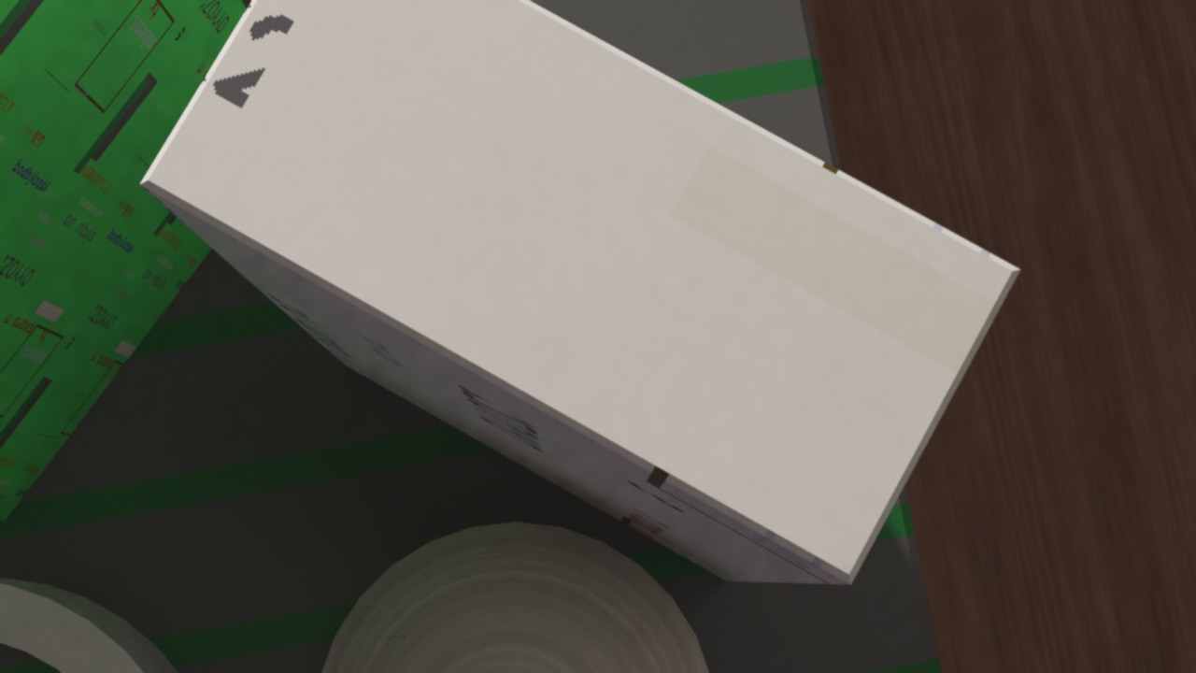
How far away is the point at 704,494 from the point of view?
19.1 cm

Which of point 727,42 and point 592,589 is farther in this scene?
point 727,42

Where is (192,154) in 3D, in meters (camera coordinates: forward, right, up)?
(0.195, -0.044, 0.020)

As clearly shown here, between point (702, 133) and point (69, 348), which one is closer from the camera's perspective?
point (702, 133)

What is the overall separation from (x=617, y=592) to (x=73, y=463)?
0.12 meters

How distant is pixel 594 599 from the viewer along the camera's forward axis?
0.30 m

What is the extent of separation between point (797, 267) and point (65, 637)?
19.4cm

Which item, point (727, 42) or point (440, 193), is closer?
point (440, 193)

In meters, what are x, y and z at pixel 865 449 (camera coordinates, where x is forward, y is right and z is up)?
(0.192, 0.029, -0.012)

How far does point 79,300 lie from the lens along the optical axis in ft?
1.04

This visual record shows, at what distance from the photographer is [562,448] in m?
0.23

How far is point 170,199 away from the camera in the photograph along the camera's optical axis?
7.69 inches

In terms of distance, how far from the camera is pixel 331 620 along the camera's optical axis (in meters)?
0.36

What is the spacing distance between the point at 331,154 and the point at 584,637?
123mm

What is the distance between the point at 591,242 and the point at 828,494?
0.04 meters

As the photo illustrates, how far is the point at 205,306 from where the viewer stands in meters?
0.37

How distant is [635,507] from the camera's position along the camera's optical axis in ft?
0.91
